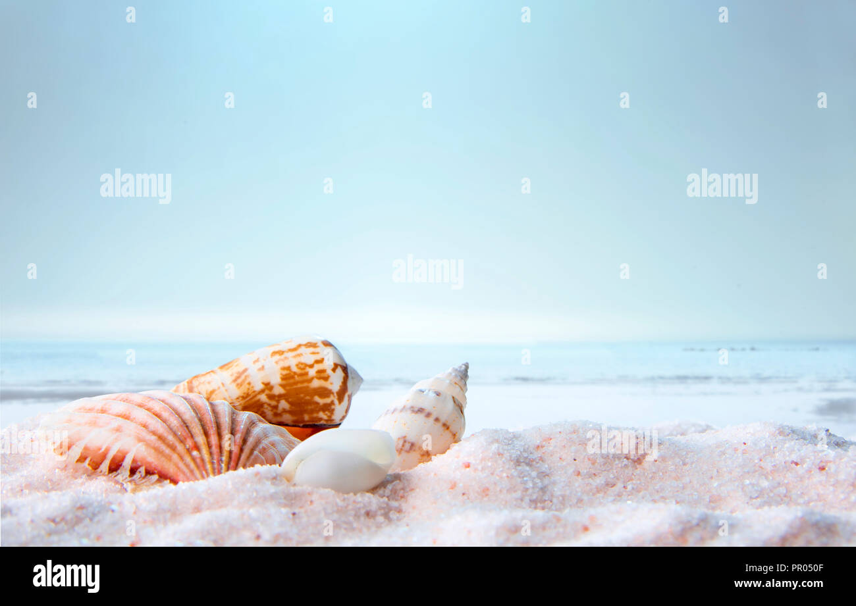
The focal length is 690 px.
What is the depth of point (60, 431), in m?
0.161
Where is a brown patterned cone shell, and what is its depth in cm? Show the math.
Position in the image: (284, 383)
Opposite edges: (176, 385), (359, 383)
Apparent span = √((359 − 176)² + (385 − 383)²) = 183 px
Actual span ≈ 5.5 cm
Depth = focal length × actual span / apparent span = 690 × 5.5 / 183 = 20.7 cm
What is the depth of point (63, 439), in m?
0.160
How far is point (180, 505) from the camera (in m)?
0.121
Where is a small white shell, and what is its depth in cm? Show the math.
Position in the image: (342, 460)
Opposite edges: (282, 466), (394, 454)
Apparent span = √((394 − 282)² + (466 − 454)²) = 113 px
Actual span ≈ 2.2 cm
Depth = focal length × actual span / apparent span = 690 × 2.2 / 113 = 13.4 cm
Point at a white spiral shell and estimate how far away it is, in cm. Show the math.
Position in the image: (427, 418)
Opposite edges: (391, 470), (468, 364)
Apparent span = √((468 − 391)² + (470 − 364)²) = 131 px
Actual span ≈ 3.4 cm
Depth = focal length × actual span / apparent span = 690 × 3.4 / 131 = 17.9 cm
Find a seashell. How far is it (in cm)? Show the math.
Position in the image: (165, 437)
Opposite edges: (42, 426), (296, 444)
Apparent span = √((296 − 42)² + (444 − 426)²) = 255 px
Actual span ≈ 5.8 cm
Depth = focal length × actual span / apparent span = 690 × 5.8 / 255 = 15.7 cm
